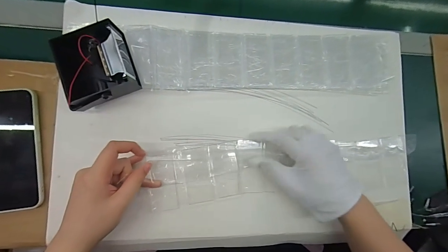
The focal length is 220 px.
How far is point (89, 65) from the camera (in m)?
0.270
